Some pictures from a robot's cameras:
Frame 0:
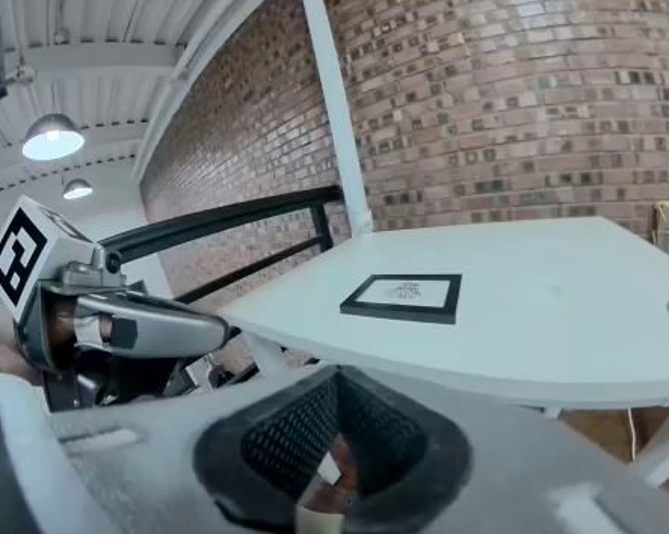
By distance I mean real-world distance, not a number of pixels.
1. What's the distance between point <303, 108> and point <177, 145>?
Just about 1.812 m.
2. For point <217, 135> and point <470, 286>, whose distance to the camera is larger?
Point <217, 135>, it's more distant.
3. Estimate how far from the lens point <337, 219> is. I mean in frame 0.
Estimated at 1.211 m.
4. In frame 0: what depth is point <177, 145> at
Somewhere near 1.972 m.
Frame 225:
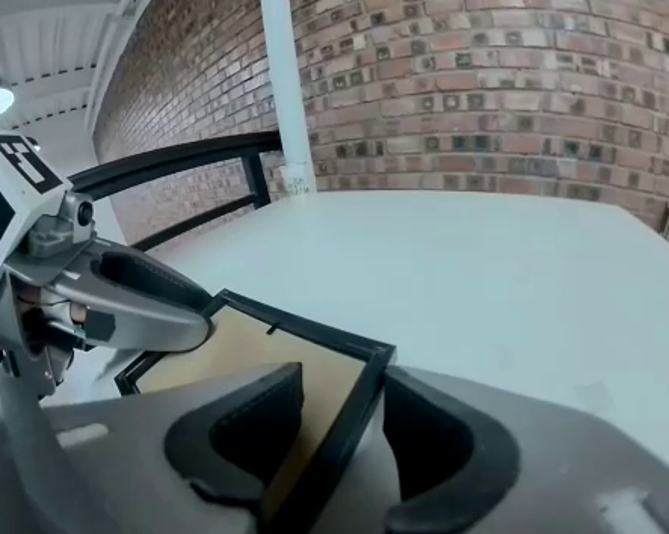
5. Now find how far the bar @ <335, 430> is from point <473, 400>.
Somewhere around 0.065 m.
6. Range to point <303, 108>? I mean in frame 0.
Estimated at 1.057 m.
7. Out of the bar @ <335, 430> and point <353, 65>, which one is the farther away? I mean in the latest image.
Point <353, 65> is further away.
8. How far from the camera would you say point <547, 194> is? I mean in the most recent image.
I'd estimate 0.498 m.
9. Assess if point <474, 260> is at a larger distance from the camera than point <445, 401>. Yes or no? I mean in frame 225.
Yes
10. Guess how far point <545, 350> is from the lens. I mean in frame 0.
Estimated at 0.161 m.
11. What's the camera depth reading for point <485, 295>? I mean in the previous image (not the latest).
Somewhere near 0.276 m.
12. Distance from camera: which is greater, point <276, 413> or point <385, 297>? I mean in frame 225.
Looks like point <385, 297>.
